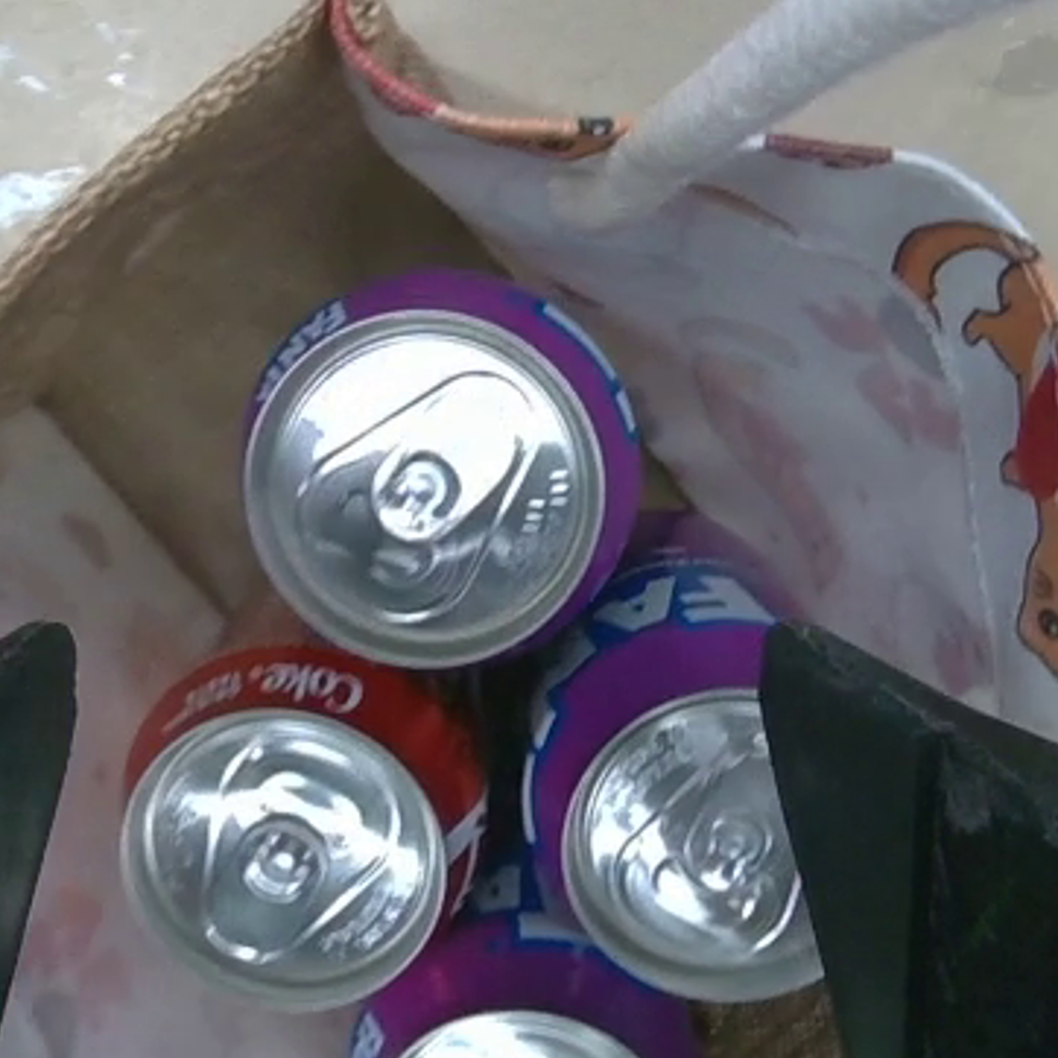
> need width of the purple Fanta can at (442, 448)
Use a full sentence.
To fit around the purple Fanta can at (442, 448), the fingers should spread 6.0 cm.
> I want to know how far the red cola can at (305, 778) is from the camera. Use a full sentence.
In this image, the depth of the red cola can at (305, 778) is roughly 18.3 cm.
> From the purple Fanta can at (442, 448), how far is the red cola can at (305, 778)? Use a full sentence.
distance from the purple Fanta can at (442, 448) to the red cola can at (305, 778) is roughly 5.8 cm
> Checking: how far is the purple Fanta can at (442, 448) from my camera right now? Use a full sentence.
The purple Fanta can at (442, 448) sits 16.8 cm from the camera.
